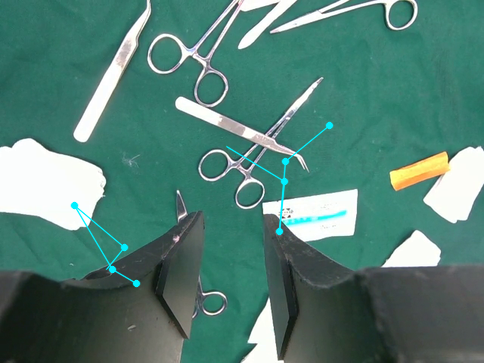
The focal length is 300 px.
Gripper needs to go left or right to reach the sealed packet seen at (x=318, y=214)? right
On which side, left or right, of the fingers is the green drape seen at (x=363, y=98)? right
